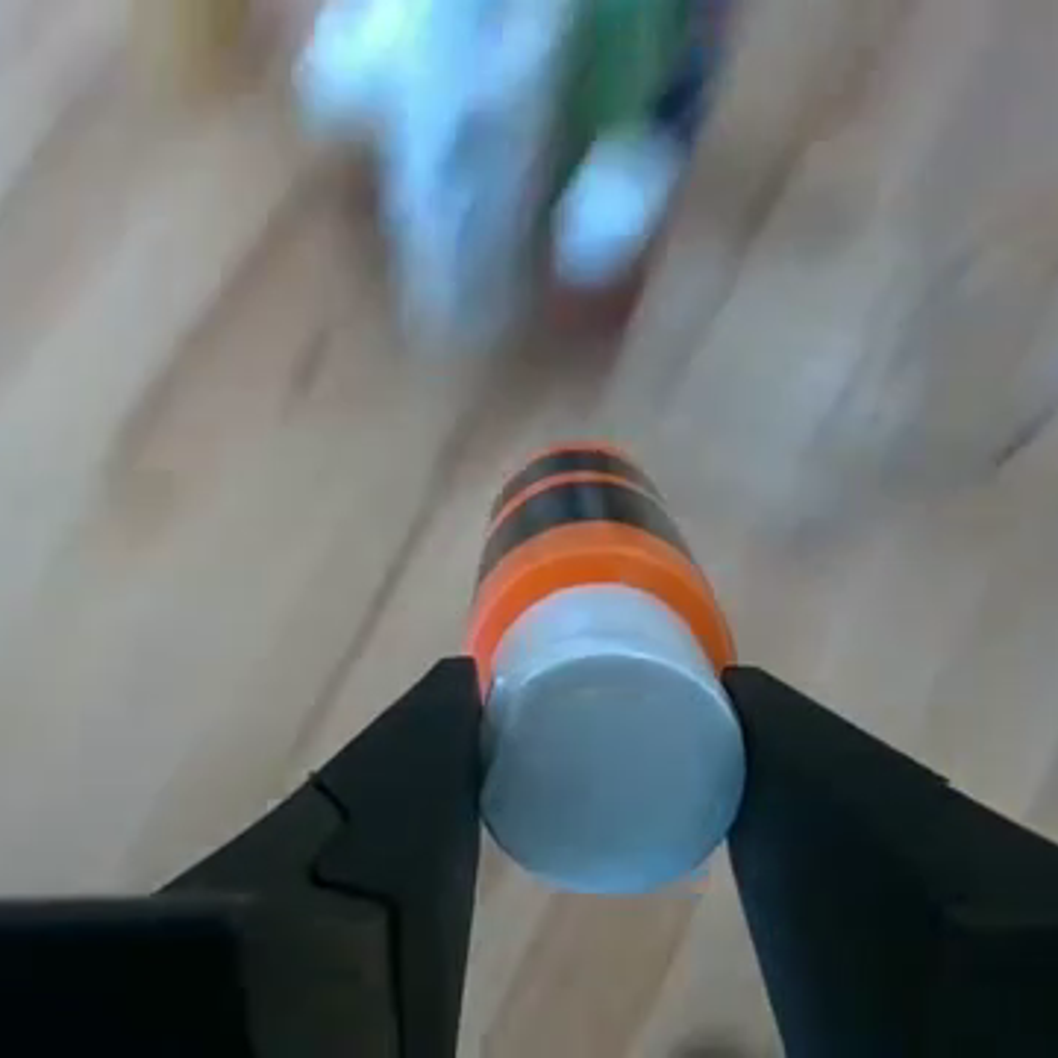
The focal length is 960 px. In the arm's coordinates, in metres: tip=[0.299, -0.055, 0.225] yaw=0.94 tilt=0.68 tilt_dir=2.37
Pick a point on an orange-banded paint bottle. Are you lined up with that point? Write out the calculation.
Orange-banded paint bottle: at (598, 618)
Spot straight below the gripper: (598, 703)
Offset right in the picture ≈ -0.003 m
Offset up in the picture ≈ 0.007 m
Picture right, in the arm's axes = (cos(yaw), sin(yaw)) = (cos(0.94), sin(0.94)) = (0.590, 0.808)
Picture up, in the arm's axes = (-sin(yaw), cos(yaw)) = (-0.808, 0.590)
Move = offset right * picture right + offset up * picture up = -0.003 * (0.590, 0.808) + 0.007 * (-0.808, 0.590) = (-0.007, 0.002) m
Target = tip + move = (0.299, -0.055) + (-0.007, 0.002) = (0.292, -0.053) m
Length of the move = sqrt((-0.007)^2 + 0.002^2) = 0.007 m
Lined up (within 0.02 m)? 0.007 < 0.02, so yes
